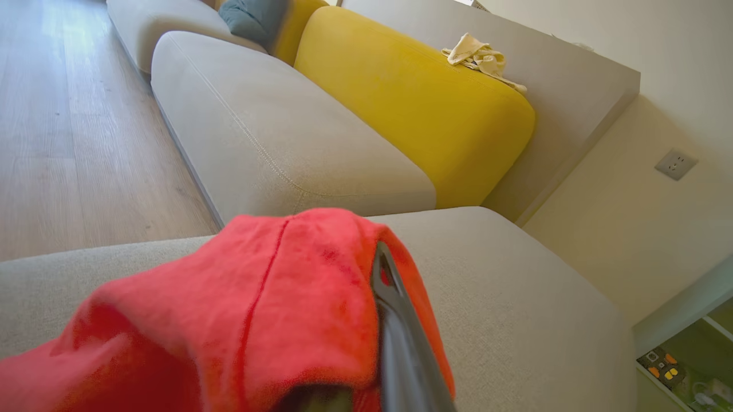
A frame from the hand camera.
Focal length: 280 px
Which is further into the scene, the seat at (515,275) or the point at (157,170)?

point at (157,170)

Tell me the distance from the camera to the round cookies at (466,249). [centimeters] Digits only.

not visible

